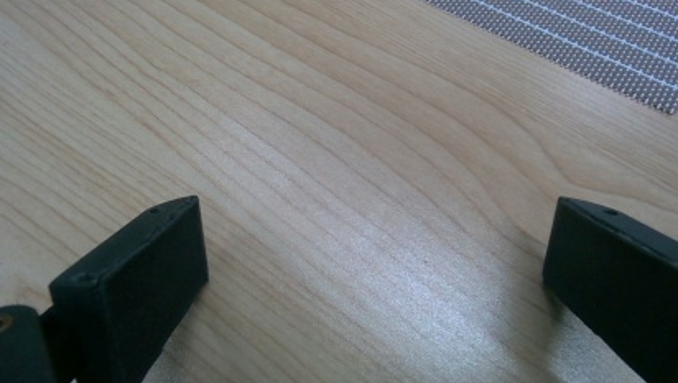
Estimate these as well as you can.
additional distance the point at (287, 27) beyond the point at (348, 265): 43 mm.
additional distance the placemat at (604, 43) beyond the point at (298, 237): 33 mm.
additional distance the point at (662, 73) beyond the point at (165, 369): 41 mm.
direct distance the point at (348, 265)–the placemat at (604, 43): 131 mm.
